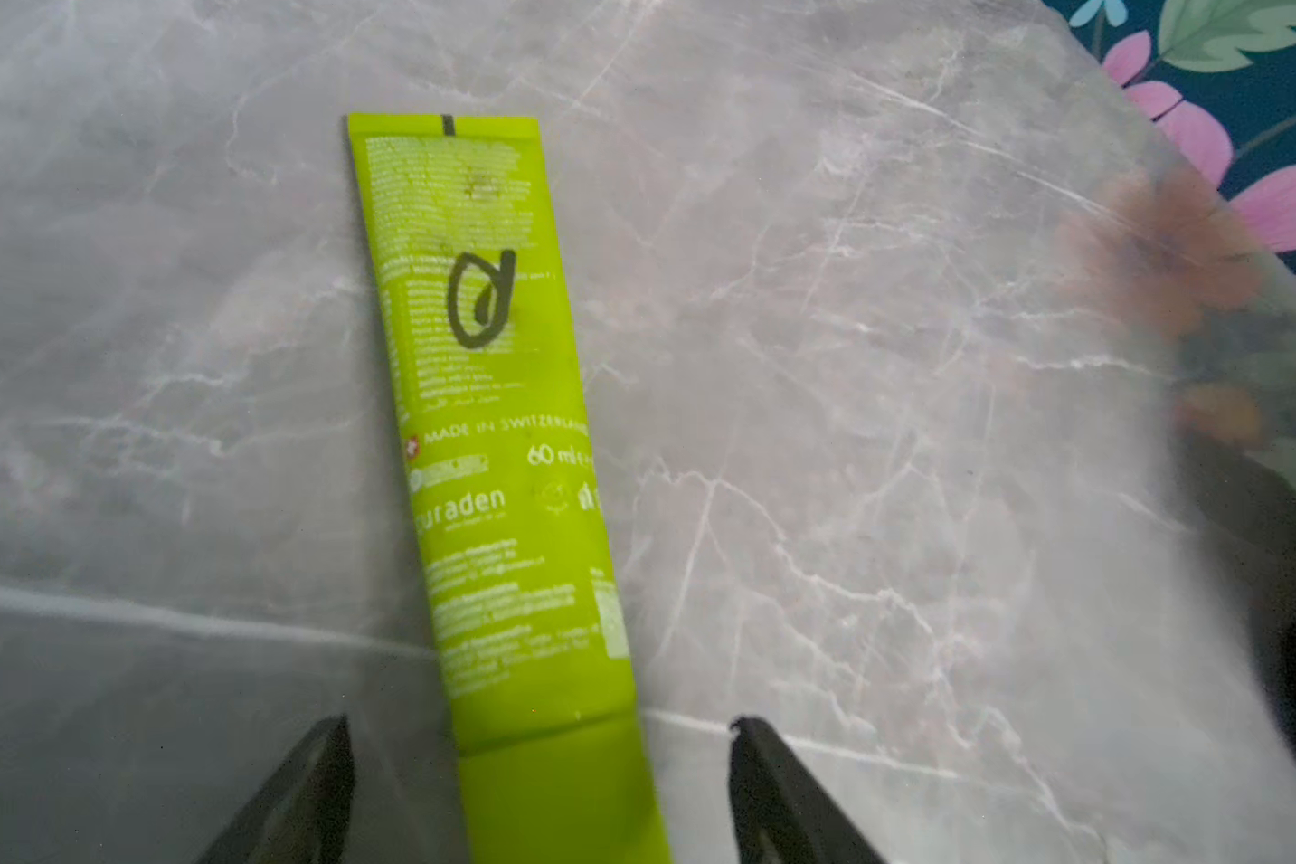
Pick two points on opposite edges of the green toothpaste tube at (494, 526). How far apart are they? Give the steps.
Physical size ≈ 3.0 cm
Edges: (416, 539), (600, 509)
Size in pixels = sqrt((600 - 416)^2 + (539 - 509)^2) = 186 px
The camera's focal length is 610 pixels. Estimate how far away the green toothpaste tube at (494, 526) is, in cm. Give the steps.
Distance = focal length * physical size / size in pixels = 610 * 3.0 / 186 = 9.8 cm
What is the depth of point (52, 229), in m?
0.112
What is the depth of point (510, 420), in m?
0.102
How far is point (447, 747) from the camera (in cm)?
10.0
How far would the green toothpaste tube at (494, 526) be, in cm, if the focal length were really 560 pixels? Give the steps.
Distance = focal length * physical size / size in pixels = 560 * 3.0 / 186 = 9.0 cm
